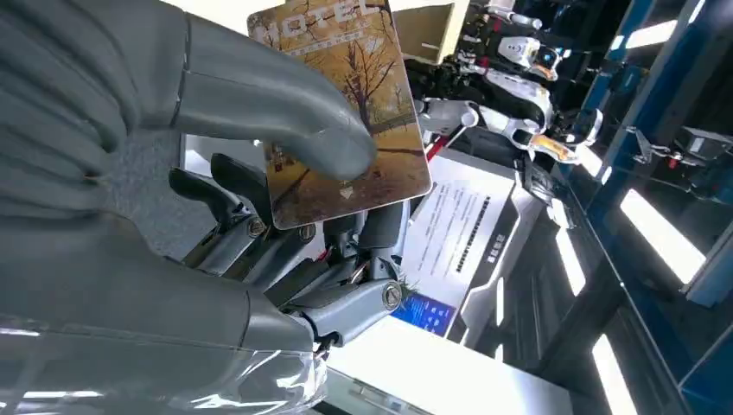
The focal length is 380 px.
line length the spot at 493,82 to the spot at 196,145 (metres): 1.53
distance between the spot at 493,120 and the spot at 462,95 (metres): 0.24
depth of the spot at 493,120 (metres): 1.87
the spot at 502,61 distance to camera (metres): 4.28
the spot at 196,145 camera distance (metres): 1.62
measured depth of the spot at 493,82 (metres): 2.00
